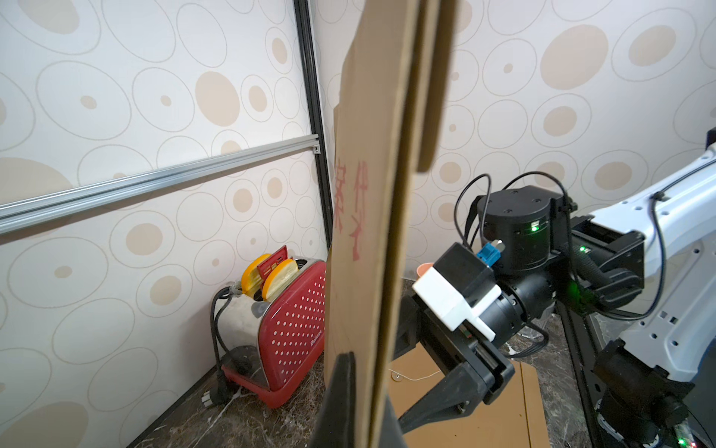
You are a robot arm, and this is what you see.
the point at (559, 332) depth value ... 0.582 metres
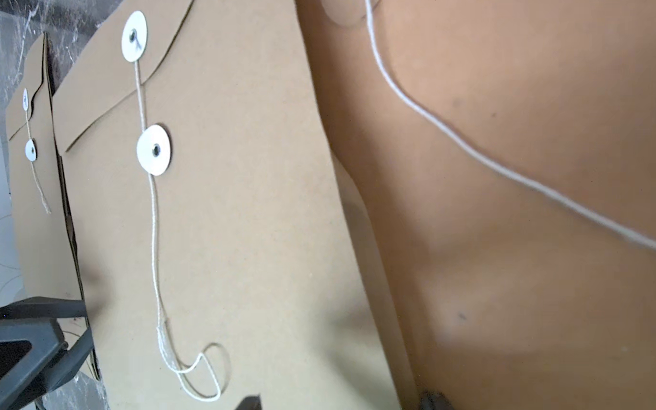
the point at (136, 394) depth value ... 0.228 metres
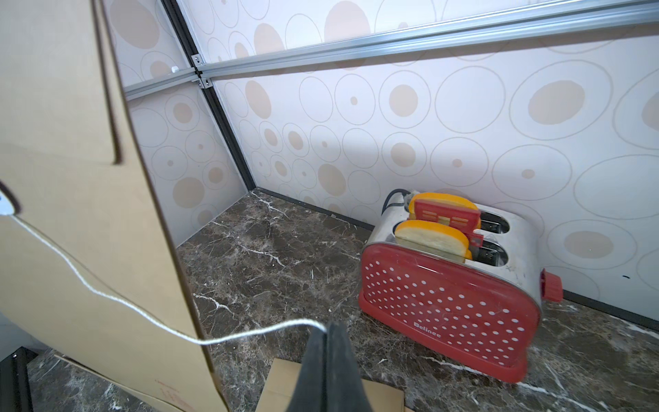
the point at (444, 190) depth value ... 0.509 metres
